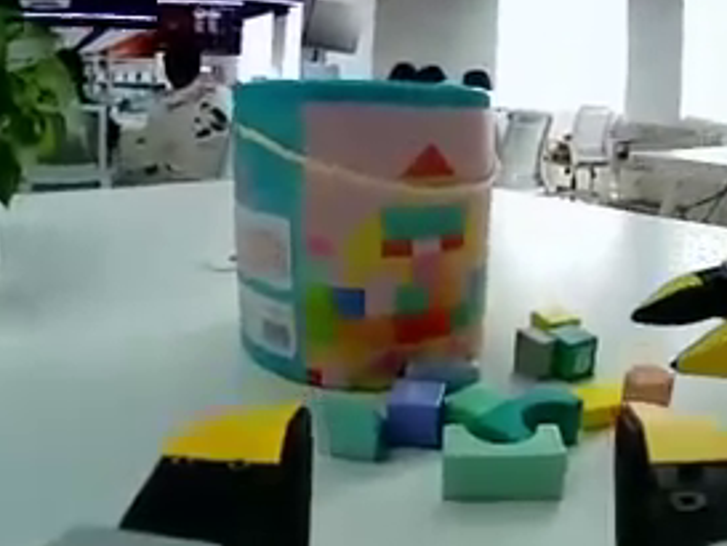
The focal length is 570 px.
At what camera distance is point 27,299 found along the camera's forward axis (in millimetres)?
495

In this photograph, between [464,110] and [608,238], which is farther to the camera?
[608,238]

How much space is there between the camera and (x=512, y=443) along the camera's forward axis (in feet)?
0.87

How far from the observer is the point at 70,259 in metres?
0.63

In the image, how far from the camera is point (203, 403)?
13.95 inches

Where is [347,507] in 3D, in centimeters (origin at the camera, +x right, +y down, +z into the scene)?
(-1.1, 11.7, 26.5)

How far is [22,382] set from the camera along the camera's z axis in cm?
34.8

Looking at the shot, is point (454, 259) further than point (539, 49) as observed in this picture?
No

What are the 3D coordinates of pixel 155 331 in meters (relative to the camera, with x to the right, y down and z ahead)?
(-0.177, 0.055, 0.457)

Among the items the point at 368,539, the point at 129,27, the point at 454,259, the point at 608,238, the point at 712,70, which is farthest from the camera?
the point at 129,27

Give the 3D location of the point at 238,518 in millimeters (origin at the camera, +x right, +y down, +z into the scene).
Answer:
(-19, 37, 77)

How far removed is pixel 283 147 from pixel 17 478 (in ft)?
0.84

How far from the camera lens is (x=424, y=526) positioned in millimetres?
250

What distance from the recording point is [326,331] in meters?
0.37

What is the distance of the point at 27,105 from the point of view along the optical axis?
497 millimetres

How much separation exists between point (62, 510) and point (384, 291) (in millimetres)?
234

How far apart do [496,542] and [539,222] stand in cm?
70.6

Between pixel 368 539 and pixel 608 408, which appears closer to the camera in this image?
pixel 368 539

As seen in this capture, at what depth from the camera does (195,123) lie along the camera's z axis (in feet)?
8.45

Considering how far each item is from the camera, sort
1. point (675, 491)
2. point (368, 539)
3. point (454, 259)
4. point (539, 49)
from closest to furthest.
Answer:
point (675, 491) → point (368, 539) → point (454, 259) → point (539, 49)

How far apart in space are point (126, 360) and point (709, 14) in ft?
16.65

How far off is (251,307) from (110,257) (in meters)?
0.35

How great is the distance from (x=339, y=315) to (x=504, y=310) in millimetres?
214
